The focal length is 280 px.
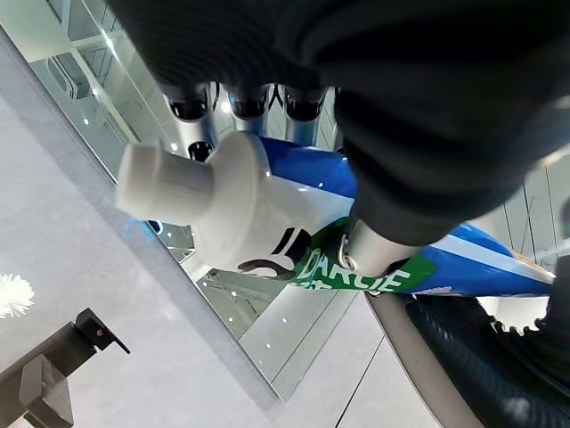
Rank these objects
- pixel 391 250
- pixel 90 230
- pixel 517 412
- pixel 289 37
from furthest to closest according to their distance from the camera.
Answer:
pixel 90 230 > pixel 517 412 > pixel 391 250 > pixel 289 37

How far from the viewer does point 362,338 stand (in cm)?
78.6

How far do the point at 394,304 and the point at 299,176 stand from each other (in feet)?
0.314

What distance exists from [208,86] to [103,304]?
1.277ft

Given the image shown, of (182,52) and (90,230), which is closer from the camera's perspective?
(182,52)

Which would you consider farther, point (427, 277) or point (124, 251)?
point (124, 251)

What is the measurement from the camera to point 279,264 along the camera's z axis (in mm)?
105

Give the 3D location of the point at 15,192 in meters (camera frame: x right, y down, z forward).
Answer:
(-0.326, -0.049, 0.325)

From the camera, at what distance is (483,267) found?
0.149 metres

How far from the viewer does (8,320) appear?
31.5cm

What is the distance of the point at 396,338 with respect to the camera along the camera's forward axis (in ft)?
0.481

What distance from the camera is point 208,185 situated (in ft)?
0.278

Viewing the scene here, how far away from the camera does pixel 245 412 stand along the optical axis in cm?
52.2

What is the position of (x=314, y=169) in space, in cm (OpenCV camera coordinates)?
(0.9, -2.3, 10.1)

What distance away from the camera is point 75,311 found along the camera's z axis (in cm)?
35.9

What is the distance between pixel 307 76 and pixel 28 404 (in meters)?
0.303

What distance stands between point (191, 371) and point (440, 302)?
1.433 feet

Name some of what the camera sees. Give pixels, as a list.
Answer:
- white cap [170, 183]
